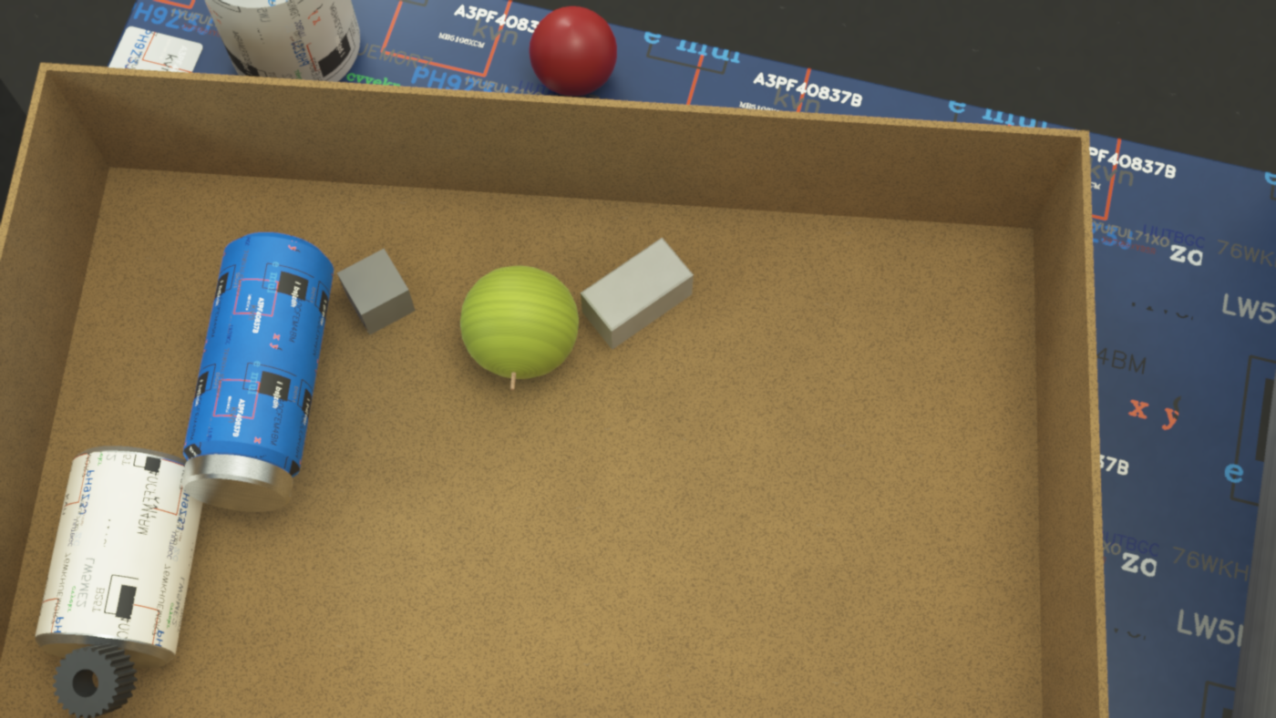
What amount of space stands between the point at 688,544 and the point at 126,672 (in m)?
0.318

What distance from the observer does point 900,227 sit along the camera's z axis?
39.67 inches

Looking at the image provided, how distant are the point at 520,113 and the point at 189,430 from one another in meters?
0.259

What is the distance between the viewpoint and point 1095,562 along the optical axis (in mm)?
809

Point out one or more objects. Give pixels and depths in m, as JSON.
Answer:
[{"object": "can", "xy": [121, 556], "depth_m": 0.856}, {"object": "jar", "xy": [257, 373], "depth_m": 0.878}]

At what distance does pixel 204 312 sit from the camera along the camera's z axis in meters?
0.986

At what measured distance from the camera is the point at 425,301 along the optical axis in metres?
0.989

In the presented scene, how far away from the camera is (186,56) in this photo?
1056 millimetres

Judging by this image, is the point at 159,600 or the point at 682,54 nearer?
the point at 159,600

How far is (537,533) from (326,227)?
24.2cm

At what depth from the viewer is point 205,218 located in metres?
1.010

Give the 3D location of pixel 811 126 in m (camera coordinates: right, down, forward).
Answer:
(0.099, -0.133, 0.909)

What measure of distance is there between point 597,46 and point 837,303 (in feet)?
0.724

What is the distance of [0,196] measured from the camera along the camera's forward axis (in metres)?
1.479

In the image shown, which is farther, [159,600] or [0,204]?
[0,204]

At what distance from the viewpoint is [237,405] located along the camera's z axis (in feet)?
2.850

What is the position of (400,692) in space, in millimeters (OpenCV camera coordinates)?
(-134, 189, 901)

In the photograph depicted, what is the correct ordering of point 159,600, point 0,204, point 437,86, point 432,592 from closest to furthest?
point 159,600
point 432,592
point 437,86
point 0,204
